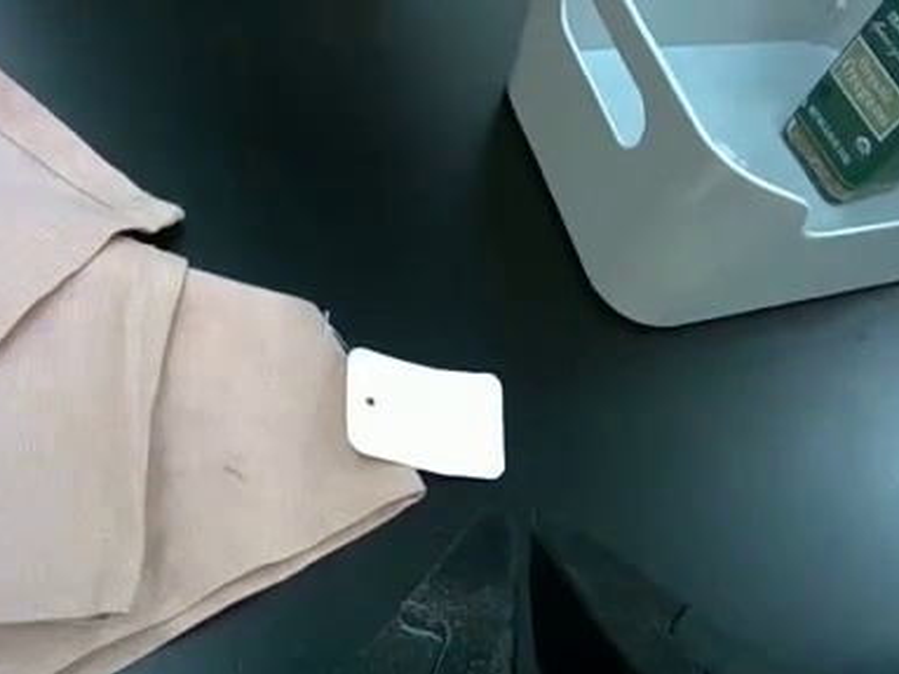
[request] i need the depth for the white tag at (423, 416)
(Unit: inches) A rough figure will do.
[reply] 9 inches
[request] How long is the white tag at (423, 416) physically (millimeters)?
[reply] 48 millimeters
